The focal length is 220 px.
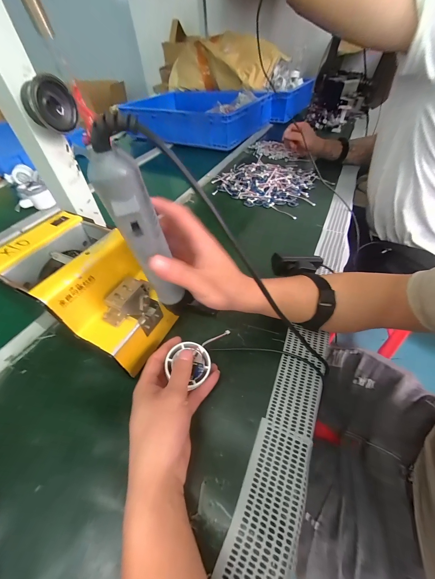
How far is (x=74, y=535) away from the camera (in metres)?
0.209

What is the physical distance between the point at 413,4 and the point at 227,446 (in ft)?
2.595

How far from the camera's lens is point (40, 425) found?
0.272 metres

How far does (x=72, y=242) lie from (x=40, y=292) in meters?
0.109

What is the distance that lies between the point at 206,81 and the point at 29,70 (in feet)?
4.106

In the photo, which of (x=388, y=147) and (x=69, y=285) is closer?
(x=69, y=285)

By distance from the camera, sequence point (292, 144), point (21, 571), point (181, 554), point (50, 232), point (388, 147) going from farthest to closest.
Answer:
point (292, 144)
point (388, 147)
point (50, 232)
point (21, 571)
point (181, 554)

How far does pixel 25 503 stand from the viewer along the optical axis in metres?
0.227

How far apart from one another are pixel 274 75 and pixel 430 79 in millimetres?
901

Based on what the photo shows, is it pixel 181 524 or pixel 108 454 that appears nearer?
pixel 181 524

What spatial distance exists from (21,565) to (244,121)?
1.174 metres

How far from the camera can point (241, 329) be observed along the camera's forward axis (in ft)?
1.130

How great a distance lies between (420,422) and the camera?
0.363 m

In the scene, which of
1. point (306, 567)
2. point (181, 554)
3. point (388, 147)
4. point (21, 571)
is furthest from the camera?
point (388, 147)

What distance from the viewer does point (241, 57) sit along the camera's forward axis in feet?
3.198

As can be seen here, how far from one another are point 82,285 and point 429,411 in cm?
55.9

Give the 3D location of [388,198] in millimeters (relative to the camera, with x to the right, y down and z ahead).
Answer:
(520, -276, 675)

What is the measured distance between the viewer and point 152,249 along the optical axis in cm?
18.9

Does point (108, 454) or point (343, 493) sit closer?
point (108, 454)

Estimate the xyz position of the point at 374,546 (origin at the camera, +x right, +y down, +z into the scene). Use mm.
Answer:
(207, 340, 295)

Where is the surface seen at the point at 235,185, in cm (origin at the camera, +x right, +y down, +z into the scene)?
(5.3, -30.5, 65.1)

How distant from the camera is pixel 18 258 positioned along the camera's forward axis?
0.257 metres

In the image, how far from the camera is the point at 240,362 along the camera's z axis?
305 mm
